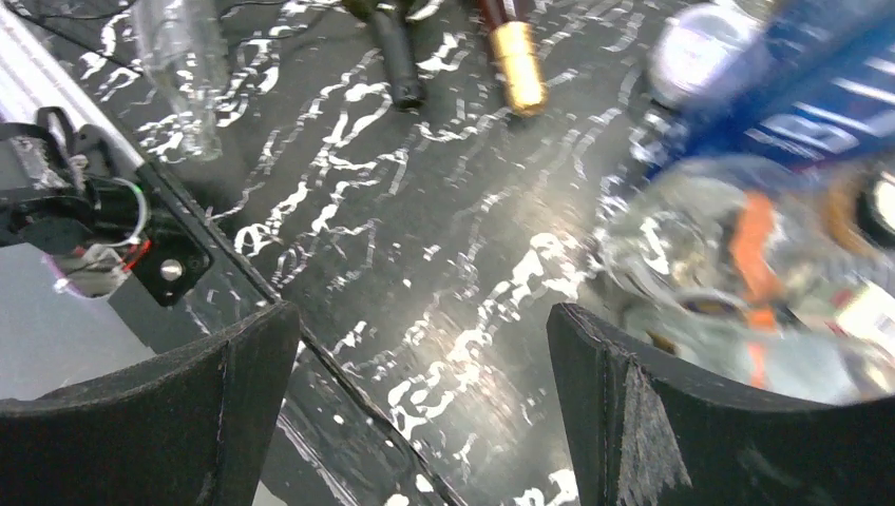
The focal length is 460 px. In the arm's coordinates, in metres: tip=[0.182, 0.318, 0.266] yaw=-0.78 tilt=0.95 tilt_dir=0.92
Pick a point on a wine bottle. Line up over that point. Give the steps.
Wine bottle: at (514, 55)
Spot straight below the gripper: (487, 297)
Offset right in the image ~ 0.029 m
Offset up in the image ~ 0.180 m
Image right, in the arm's axes = (cos(yaw), sin(yaw)) = (cos(-0.78), sin(-0.78)) = (0.711, -0.703)
Image up, in the arm's axes = (-sin(yaw), cos(yaw)) = (0.703, 0.711)
Move = offset right * image right + offset up * image up = 0.029 * (0.711, -0.703) + 0.180 * (0.703, 0.711) = (0.147, 0.108) m
Target = tip + move = (0.182, 0.318) + (0.147, 0.108) = (0.329, 0.426) m
Distance to move = sqrt(0.147**2 + 0.108**2) = 0.182 m
Lined up before the move (within 0.02 m)? 0.182 >= 0.02, so no
